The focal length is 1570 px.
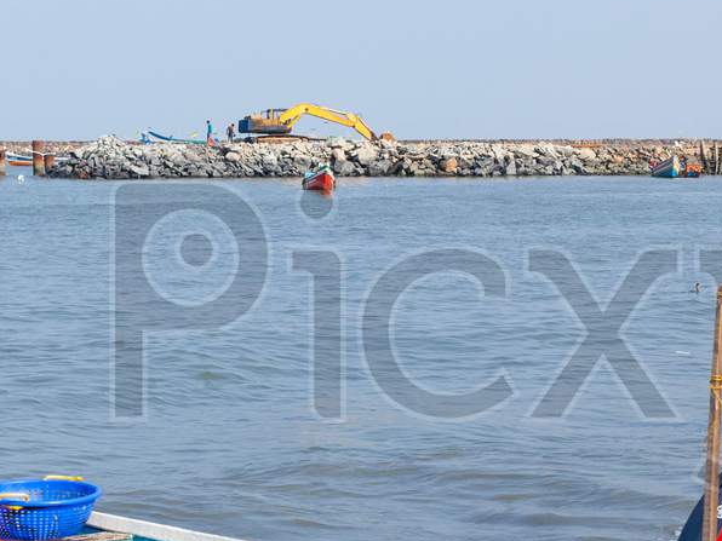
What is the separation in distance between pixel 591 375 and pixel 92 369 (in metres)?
6.43

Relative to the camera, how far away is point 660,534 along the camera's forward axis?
11.2 m

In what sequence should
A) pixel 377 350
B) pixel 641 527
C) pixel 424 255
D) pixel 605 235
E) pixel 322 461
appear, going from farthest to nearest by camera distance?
1. pixel 605 235
2. pixel 424 255
3. pixel 377 350
4. pixel 322 461
5. pixel 641 527

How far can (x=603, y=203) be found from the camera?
222ft

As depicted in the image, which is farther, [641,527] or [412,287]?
[412,287]

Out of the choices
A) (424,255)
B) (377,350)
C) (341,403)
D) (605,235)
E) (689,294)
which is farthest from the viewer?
(605,235)

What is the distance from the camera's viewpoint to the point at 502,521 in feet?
38.6

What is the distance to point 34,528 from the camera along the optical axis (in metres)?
7.83

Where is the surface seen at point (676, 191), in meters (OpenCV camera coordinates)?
(15.85, -3.97, 78.11)

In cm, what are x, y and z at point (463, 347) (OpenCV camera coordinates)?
(146, 110, 2229)

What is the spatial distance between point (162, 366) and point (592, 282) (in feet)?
48.5

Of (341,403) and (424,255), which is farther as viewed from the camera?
(424,255)

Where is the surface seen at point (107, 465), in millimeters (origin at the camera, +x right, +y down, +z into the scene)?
(-2282, 1767, 14363)

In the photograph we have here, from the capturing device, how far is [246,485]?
13.3 meters

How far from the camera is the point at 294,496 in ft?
42.2

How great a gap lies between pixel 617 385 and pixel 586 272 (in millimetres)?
17415

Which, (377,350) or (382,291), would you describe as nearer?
(377,350)

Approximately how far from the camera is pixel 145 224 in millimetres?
55065

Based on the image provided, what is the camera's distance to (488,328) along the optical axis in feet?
81.1

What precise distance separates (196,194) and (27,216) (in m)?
15.7

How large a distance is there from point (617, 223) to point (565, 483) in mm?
42518

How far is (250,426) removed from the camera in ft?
52.7

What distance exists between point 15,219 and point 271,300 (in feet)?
103
